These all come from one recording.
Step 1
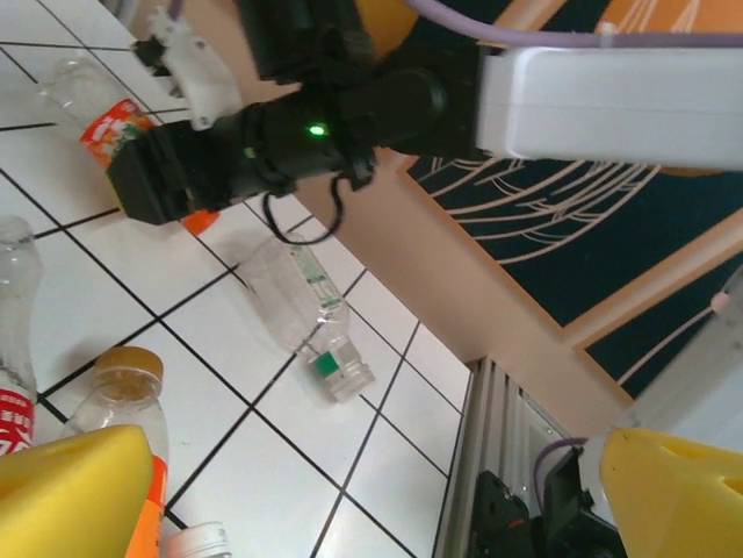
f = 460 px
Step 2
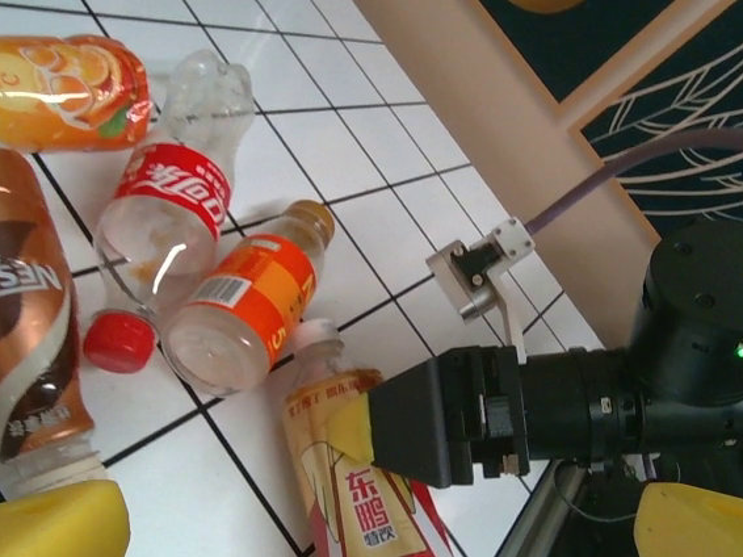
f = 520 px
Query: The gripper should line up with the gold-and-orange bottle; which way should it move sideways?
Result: left
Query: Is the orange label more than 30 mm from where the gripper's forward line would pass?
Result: Yes
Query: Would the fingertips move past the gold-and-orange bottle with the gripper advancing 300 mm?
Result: Yes
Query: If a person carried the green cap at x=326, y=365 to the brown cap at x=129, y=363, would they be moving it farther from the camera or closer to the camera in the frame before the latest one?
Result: closer
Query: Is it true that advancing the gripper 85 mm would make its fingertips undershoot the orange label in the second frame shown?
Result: Yes
